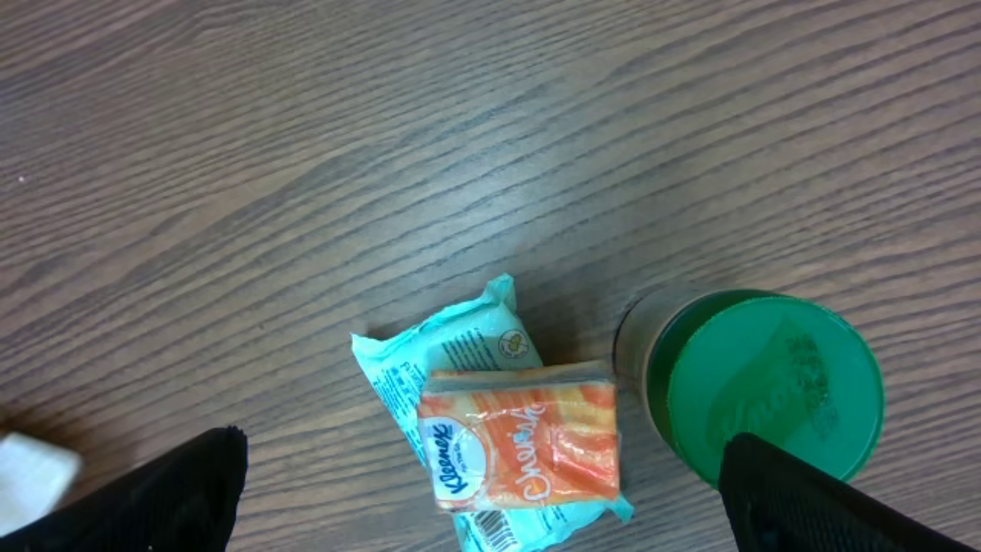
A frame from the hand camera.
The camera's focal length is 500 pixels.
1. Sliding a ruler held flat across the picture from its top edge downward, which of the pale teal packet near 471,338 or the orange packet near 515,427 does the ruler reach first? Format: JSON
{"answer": "the pale teal packet"}
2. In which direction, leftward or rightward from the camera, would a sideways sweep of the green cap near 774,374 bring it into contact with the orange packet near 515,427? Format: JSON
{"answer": "leftward"}
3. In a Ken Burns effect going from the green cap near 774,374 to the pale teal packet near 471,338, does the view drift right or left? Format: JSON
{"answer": "left"}
